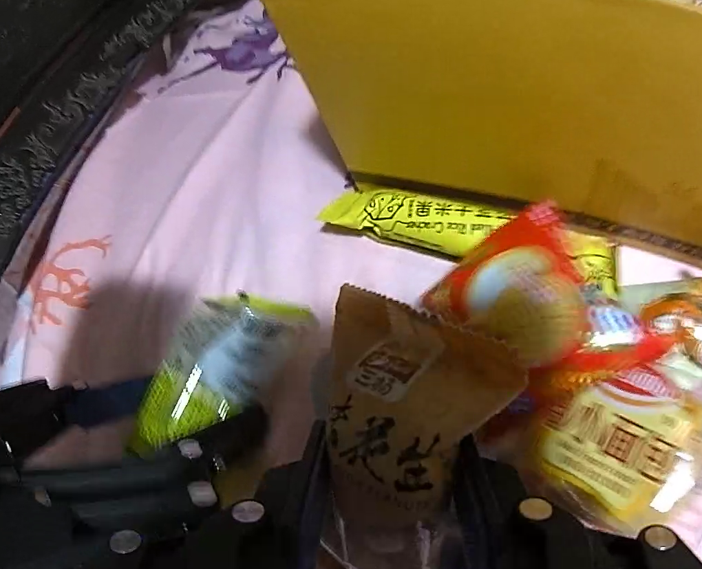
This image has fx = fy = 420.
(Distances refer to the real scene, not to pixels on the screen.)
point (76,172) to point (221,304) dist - 272 mm
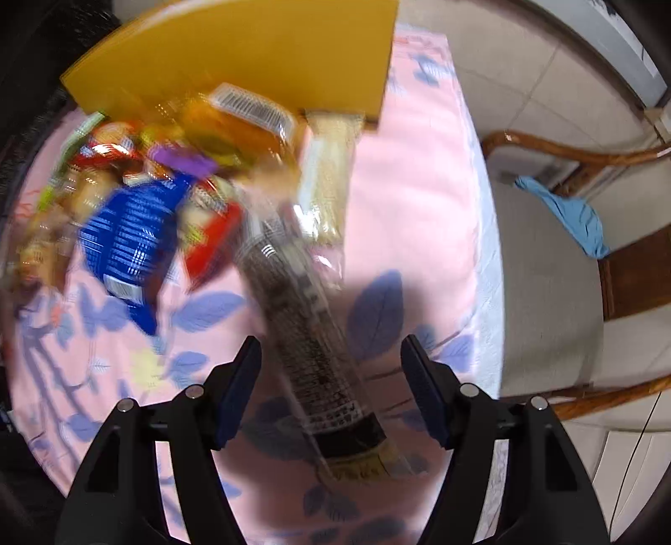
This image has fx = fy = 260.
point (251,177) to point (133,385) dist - 161 mm
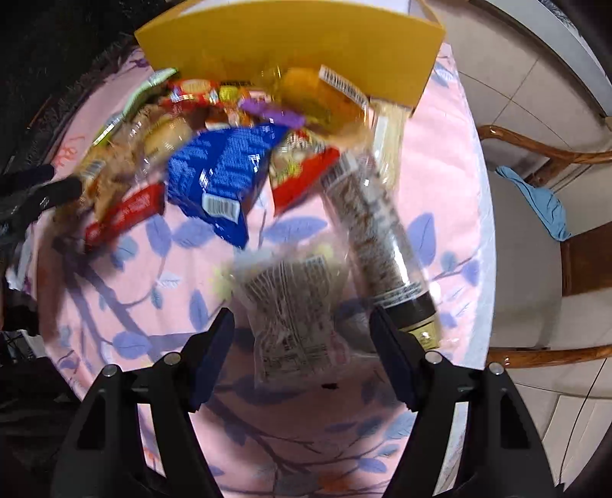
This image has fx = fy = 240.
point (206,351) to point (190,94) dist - 209 mm
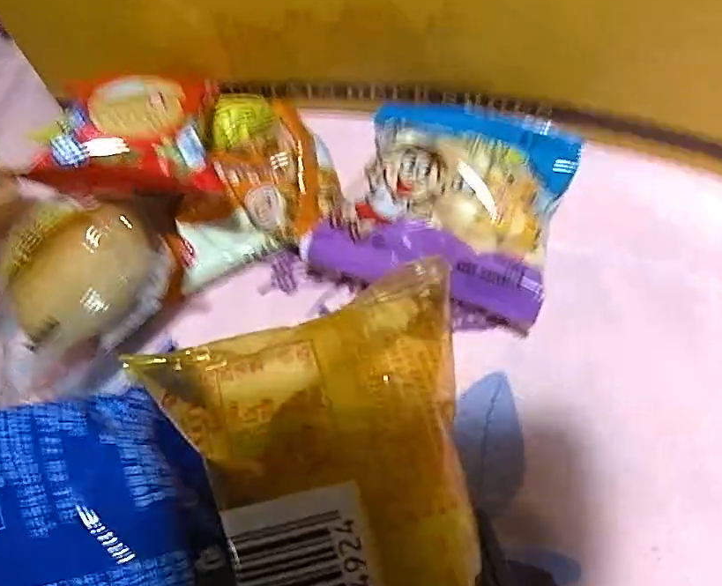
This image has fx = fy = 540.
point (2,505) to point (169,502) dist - 45 mm
